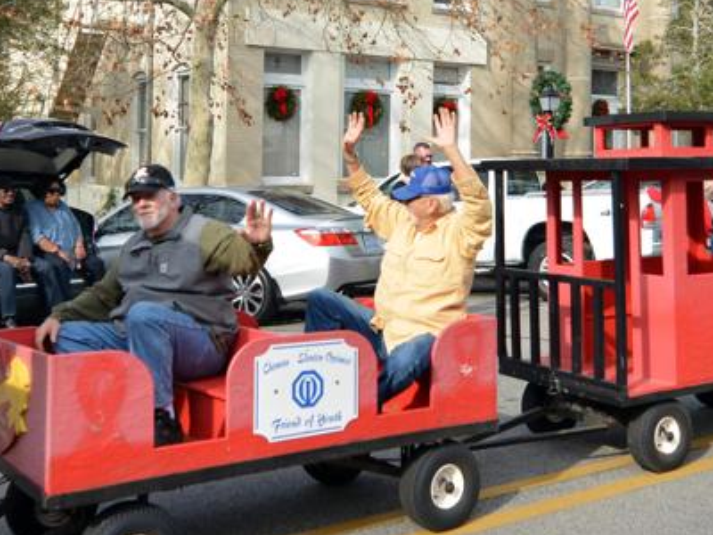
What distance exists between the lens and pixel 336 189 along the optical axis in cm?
2192

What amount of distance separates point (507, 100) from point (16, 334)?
66.0 feet

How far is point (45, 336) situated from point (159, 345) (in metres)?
0.64

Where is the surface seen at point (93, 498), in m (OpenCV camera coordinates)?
(-0.94, 0.83, 4.04)

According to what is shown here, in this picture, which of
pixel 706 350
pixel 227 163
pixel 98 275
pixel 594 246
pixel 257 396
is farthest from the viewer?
pixel 227 163

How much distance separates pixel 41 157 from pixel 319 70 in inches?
465

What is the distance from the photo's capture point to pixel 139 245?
4.96 metres

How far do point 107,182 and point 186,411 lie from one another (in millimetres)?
22117

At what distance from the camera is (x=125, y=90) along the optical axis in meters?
23.6

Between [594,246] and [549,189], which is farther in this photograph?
[594,246]

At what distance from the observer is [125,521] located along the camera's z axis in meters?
4.09

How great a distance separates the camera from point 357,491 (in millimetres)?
5645

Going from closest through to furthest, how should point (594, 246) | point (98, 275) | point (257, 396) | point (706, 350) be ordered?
point (257, 396) → point (706, 350) → point (98, 275) → point (594, 246)

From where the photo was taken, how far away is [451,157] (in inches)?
194

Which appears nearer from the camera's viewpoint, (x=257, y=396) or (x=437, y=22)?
(x=257, y=396)

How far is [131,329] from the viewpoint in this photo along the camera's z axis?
4.44 meters

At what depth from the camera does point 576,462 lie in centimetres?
607

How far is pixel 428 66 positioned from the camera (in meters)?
22.7

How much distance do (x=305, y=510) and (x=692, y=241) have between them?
313cm

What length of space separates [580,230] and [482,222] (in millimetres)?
1303

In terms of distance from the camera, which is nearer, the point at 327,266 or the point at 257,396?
the point at 257,396

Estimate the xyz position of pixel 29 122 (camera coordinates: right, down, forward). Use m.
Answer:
(-2.76, -1.23, 9.57)

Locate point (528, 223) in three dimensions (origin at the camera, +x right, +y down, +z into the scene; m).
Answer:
(2.23, -0.57, 14.05)
